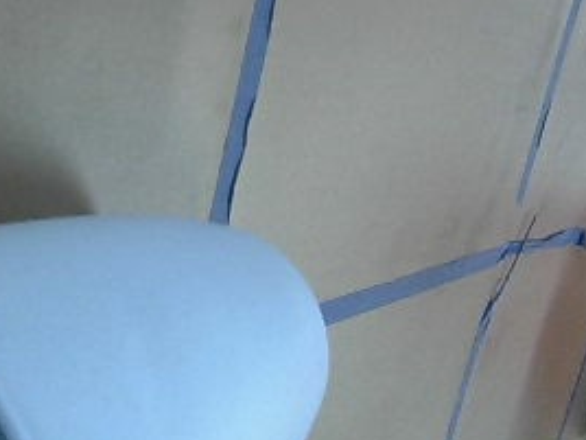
How far does the camera sit from the point at <256, 303>? A rough figure will do.
Answer: 7 inches
For this image, determine the depth of the point at <573, 259>. A rough figure will do.
Answer: 24 inches
depth from camera for the point at <329, 419>
A rough figure will do.
Answer: 15 inches
Distance, the point at <256, 303> to the point at <329, 419>? A rough figure will do.
Answer: 8 inches
Looking at this photo, what's the depth of the point at <99, 283>? A rough figure will do.
Answer: 6 inches
